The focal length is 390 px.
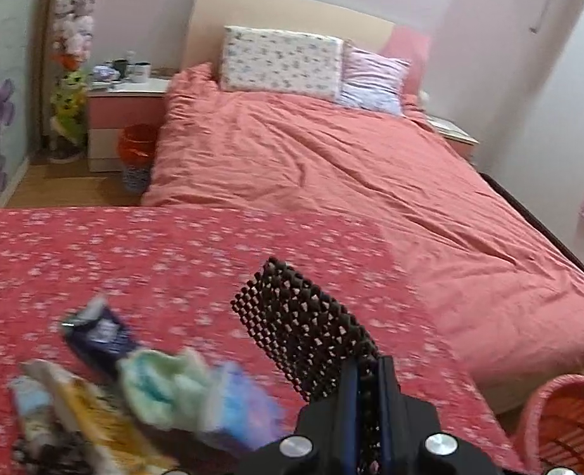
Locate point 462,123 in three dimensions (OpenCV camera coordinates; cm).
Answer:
(125.6, -90.1, 267.5)

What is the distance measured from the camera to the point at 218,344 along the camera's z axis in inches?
13.28

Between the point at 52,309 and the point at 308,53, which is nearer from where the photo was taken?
the point at 52,309

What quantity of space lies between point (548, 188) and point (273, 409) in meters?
2.945

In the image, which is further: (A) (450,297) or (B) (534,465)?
(A) (450,297)

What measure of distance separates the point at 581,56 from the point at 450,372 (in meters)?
3.024

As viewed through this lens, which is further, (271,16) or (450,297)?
(271,16)

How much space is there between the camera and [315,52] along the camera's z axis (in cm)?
193.6

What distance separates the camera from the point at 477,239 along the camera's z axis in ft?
3.802

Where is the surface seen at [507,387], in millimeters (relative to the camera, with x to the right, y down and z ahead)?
(502, 355, 771)

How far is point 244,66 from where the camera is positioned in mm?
1828

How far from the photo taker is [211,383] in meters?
0.234

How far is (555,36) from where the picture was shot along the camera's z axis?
2282 mm

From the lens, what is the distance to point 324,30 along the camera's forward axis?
6.476 ft

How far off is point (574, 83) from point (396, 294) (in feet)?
9.415

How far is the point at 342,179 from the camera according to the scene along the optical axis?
4.242 ft

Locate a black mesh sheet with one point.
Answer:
(306, 332)

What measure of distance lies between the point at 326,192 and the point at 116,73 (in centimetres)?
135.1
